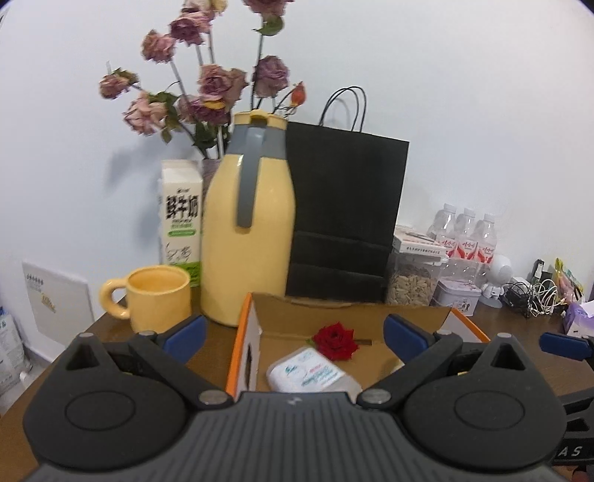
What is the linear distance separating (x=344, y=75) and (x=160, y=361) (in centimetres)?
63.7

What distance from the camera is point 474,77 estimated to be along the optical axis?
51.3cm

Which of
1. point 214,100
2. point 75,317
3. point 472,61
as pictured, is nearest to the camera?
point 214,100

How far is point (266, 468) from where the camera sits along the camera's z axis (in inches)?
1.46

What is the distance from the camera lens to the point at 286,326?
38.5 cm

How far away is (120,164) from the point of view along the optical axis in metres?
0.60

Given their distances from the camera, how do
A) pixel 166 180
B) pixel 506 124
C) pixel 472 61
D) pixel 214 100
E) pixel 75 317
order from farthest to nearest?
pixel 75 317 > pixel 506 124 > pixel 472 61 > pixel 166 180 > pixel 214 100

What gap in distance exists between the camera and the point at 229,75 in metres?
0.36

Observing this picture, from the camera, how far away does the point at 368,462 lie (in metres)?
0.04

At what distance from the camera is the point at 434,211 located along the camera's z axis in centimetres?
61.0

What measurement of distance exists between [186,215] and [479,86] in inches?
29.68

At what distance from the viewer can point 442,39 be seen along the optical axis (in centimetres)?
49.0

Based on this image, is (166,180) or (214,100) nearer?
(214,100)

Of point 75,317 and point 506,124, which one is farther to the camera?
point 75,317

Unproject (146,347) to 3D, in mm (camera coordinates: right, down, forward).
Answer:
(-51, 36, 79)

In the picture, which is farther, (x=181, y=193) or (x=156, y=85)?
(x=156, y=85)

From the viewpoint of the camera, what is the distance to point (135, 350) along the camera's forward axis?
0.249ft

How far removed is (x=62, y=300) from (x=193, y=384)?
3.401 ft

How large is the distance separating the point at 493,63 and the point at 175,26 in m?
0.75

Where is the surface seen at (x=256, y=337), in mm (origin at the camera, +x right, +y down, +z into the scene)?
(-54, 128, 351)

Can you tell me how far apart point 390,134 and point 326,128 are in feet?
0.60

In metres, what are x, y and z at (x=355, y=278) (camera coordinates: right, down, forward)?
(0.113, 0.072, 0.527)

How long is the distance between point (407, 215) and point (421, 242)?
0.15 meters
